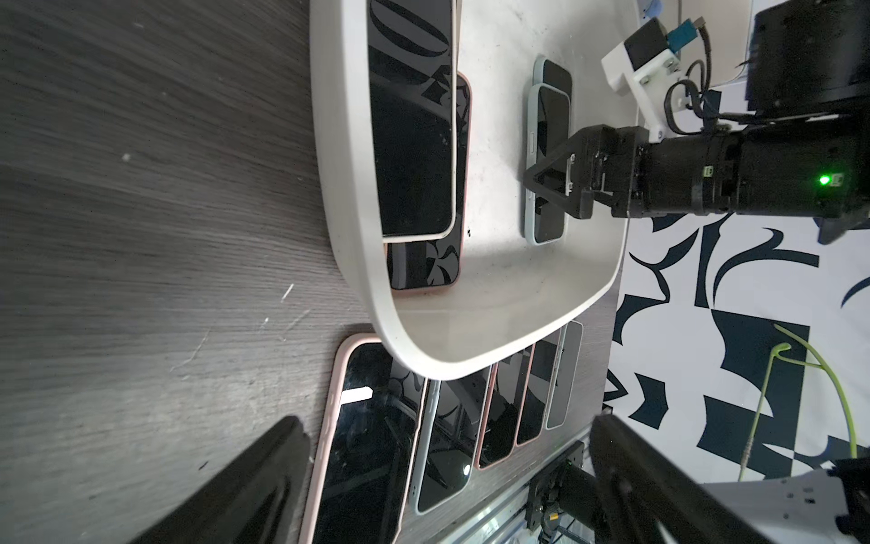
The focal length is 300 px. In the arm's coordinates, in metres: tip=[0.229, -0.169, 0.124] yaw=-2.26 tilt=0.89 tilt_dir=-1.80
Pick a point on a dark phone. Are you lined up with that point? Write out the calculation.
Dark phone: at (421, 263)
Where the gripper would land if lowered vertically: (295, 343)
Gap right in the picture ≈ 0.084 m
Gap up in the picture ≈ 0.035 m
Picture right, in the arm's axes = (cos(yaw), sin(yaw)) = (cos(-2.26), sin(-2.26)) = (-0.636, -0.772)
Picture up, in the arm's axes = (-sin(yaw), cos(yaw)) = (0.772, -0.636)
Move = gap right · picture right + gap up · picture up = 0.084 · (-0.636, -0.772) + 0.035 · (0.772, -0.636) = (-0.026, -0.087) m
Target = tip + move = (0.229, -0.169) + (-0.026, -0.087) = (0.203, -0.256) m
Length of the move = √((-0.026)² + (-0.087)²) = 0.091 m
Lined up (within 0.02 m)? 0.091 ≥ 0.02, so no
